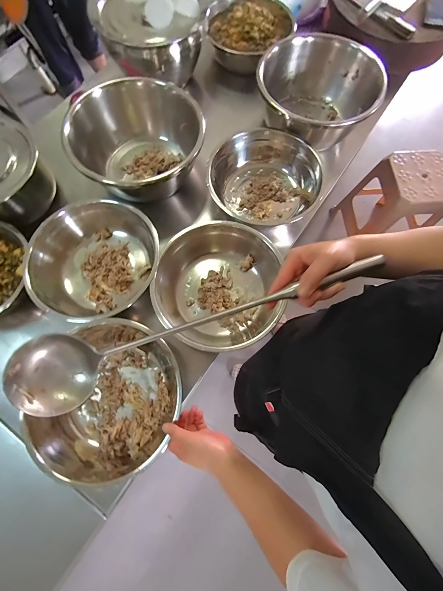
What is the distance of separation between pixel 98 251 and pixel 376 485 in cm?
60.8

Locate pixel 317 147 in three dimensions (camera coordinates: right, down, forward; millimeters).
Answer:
(259, -398, 673)

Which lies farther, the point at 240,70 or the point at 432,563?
the point at 240,70

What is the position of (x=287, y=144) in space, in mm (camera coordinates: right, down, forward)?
(163, -369, 613)

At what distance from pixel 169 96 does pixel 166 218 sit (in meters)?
0.276

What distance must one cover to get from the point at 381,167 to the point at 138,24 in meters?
1.050

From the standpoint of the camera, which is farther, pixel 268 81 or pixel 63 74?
pixel 63 74

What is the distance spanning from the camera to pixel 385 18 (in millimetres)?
700

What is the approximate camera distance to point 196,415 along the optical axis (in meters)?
0.454

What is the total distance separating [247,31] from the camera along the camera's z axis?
71.8 centimetres

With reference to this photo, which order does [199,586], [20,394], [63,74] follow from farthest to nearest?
[199,586] → [63,74] → [20,394]

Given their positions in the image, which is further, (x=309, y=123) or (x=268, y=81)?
(x=268, y=81)

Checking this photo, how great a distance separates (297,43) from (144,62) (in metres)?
0.393

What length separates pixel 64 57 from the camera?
4.110ft

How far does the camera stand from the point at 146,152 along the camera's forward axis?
25.50 inches

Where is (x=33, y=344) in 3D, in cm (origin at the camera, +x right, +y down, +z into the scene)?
(-22.6, 5.9, 30.1)

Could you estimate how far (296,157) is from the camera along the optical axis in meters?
0.628

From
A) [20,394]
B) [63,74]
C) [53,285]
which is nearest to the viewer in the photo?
[20,394]

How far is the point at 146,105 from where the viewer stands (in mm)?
580

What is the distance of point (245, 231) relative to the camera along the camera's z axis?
543 millimetres

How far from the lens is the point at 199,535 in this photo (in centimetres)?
166.5

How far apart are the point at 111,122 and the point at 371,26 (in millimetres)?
769

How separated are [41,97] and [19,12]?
727 millimetres
